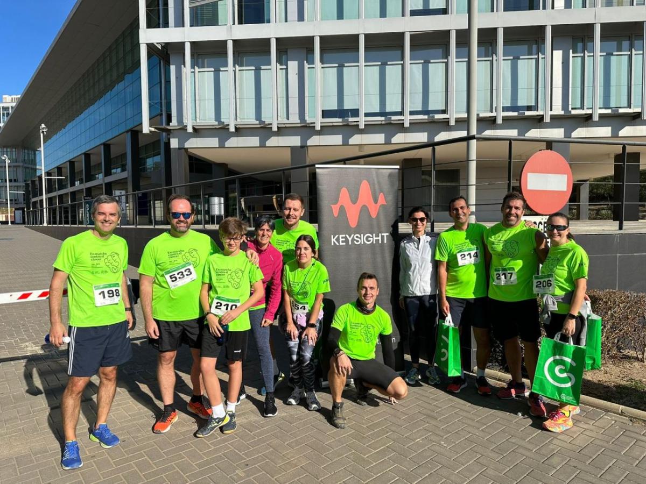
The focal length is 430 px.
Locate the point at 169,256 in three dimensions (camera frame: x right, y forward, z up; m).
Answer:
(-1.31, 3.65, -0.13)

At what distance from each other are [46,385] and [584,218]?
86.6ft

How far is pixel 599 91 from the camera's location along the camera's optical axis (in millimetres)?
17875

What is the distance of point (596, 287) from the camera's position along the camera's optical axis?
604cm

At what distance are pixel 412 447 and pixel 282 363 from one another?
2.39 metres

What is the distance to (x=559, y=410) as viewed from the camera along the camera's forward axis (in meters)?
3.80

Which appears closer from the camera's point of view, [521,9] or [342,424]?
[342,424]

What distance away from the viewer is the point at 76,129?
45.6 m

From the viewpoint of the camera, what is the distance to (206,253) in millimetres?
3820

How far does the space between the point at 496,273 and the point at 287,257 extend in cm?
210

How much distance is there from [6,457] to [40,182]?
3140 inches

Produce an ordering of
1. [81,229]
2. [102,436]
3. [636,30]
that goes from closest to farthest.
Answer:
[102,436] → [636,30] → [81,229]

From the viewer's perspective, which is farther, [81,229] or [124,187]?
[124,187]

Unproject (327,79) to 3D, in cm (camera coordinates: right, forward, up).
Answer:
(18, 1939, 737)

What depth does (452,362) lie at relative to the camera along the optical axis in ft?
14.3

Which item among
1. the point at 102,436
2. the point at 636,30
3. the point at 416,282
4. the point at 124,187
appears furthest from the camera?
the point at 124,187

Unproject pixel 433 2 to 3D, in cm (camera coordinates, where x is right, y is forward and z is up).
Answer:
(473, 1830, 1022)

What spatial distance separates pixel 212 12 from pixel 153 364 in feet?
60.9

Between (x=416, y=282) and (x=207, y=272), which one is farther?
(x=416, y=282)

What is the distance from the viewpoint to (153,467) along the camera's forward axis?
10.5 ft

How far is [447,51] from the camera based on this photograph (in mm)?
18672

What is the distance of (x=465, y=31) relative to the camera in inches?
723

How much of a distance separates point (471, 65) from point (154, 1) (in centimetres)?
2417
